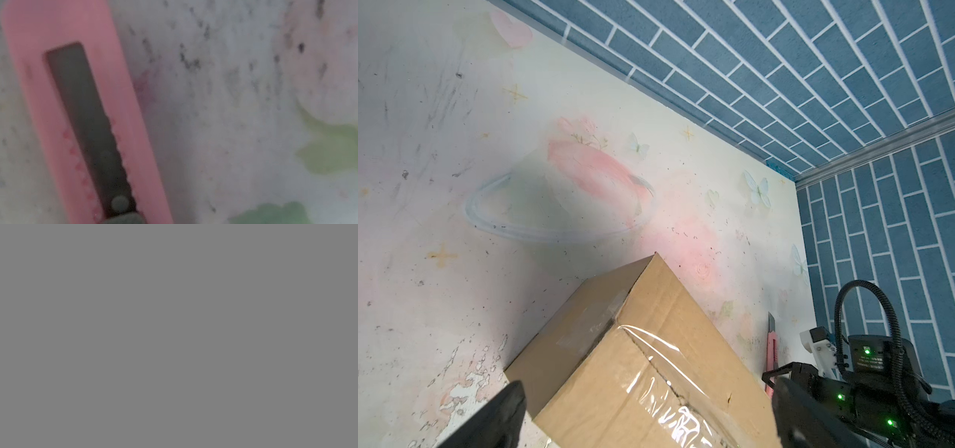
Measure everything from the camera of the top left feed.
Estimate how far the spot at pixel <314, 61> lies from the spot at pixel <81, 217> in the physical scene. 0.077 m
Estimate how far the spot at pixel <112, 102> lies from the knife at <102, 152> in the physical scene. 0.016 m
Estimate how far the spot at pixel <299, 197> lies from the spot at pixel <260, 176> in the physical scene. 0.017 m
